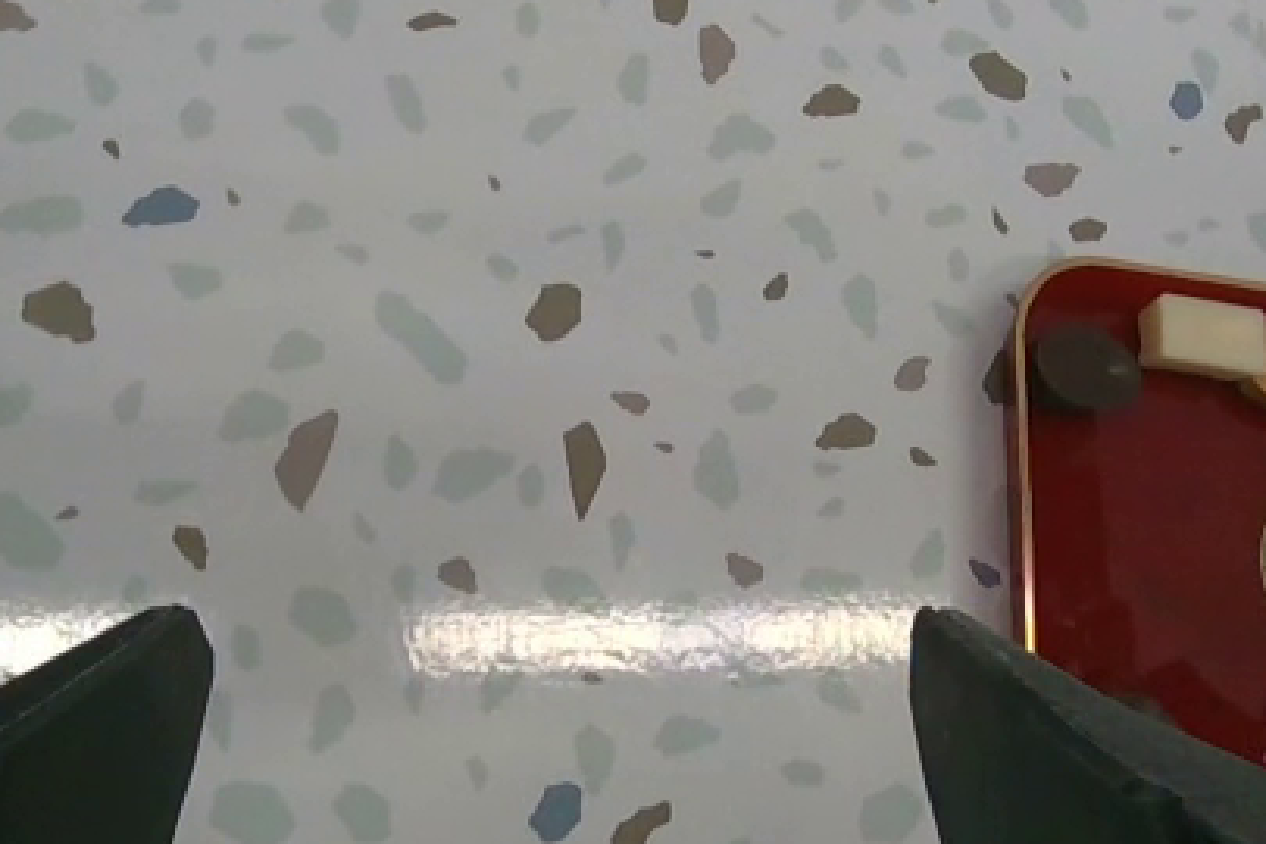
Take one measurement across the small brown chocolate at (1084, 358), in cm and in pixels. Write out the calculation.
Physical span ≈ 2.5 cm
Edge pixels: (1084, 326), (1084, 411)
Apparent span = 411 − 326 = 85 px
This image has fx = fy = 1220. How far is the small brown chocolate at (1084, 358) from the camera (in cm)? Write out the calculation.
Distance from the camera = focal length × physical span ÷ apparent span = 1220 × 2.5 ÷ 85 = 35.9 cm
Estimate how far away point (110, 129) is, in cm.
33.0
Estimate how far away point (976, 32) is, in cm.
40.2
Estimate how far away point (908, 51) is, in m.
0.394
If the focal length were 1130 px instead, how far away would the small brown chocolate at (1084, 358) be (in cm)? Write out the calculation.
Distance from the camera = focal length × physical span ÷ apparent span = 1130 × 2.5 ÷ 85 = 33.2 cm
